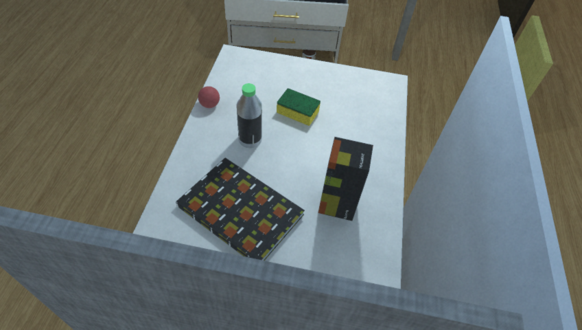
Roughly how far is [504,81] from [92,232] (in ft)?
2.999

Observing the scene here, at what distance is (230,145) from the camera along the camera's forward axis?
104.9cm

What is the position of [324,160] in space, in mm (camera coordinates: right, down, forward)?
(83, -11, 1037)

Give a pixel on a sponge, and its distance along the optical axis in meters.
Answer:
(298, 106), 1.089 meters

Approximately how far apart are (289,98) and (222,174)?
11.22 inches

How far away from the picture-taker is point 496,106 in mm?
985

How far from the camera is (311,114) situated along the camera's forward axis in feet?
3.533

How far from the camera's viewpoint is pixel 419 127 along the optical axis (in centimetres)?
224.1

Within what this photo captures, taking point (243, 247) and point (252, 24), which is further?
point (252, 24)

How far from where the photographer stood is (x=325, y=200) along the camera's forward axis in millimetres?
898

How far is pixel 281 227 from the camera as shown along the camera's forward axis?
895 millimetres

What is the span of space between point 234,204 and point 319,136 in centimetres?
30.0

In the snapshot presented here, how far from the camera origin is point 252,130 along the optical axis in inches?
39.34

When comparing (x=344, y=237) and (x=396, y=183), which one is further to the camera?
(x=396, y=183)

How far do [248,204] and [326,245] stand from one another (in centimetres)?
19.1

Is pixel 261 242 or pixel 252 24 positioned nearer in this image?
pixel 261 242

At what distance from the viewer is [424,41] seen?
2.711m

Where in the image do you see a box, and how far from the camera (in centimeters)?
(345, 178), 82.3 centimeters

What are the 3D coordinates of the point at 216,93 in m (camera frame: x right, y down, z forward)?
(-0.193, -0.186, 1.093)

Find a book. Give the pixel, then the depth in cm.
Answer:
[241,210], 91.6 cm

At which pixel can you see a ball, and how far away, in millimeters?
(208, 97), 1080 millimeters
